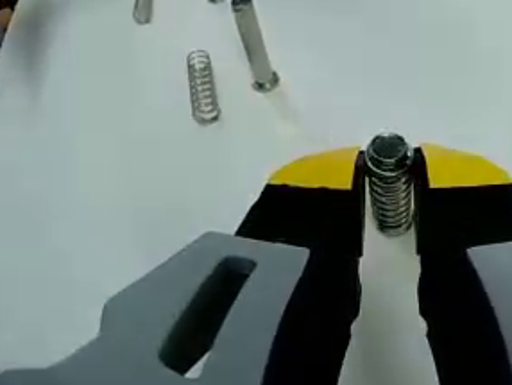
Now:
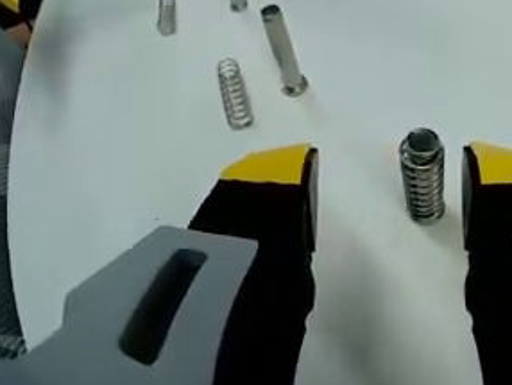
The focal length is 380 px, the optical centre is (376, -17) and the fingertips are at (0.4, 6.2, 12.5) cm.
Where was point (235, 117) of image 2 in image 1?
[201, 110]
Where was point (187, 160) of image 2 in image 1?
[151, 152]
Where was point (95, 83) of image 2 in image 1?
[69, 69]
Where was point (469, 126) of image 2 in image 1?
[439, 129]
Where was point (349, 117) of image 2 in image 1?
[322, 114]
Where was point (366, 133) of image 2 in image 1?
[337, 132]
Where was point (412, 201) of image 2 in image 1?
[378, 210]
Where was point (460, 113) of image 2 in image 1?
[437, 117]
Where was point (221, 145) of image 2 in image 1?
[188, 140]
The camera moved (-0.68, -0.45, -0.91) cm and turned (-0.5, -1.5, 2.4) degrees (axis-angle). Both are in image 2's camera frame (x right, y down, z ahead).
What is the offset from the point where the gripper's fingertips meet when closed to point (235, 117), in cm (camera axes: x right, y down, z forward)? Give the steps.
Match in image 1: (201, 110)
Lens distortion: too large to triangulate
Estimated depth ≈ 20.5 cm
Right of the camera ≈ -8.5 cm
Down from the camera ≈ 8.0 cm
Offset = (right, down, depth) - fingertips = (-8.5, 8.0, 20.5) - (0.4, 6.2, 12.5) = (-8.9, 1.8, 8.0) cm
Between the fingers? no
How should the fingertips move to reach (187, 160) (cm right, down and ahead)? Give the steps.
Match in image 1: (151, 152)
Lens distortion: too large to triangulate
Estimated depth ≈ 17.9 cm
Right of the camera ≈ -10.8 cm
Down from the camera ≈ 10.1 cm
Offset = (right, down, depth) - fingertips = (-10.8, 10.1, 17.9) - (0.4, 6.2, 12.5) = (-11.2, 3.9, 5.4) cm
Between the fingers? no
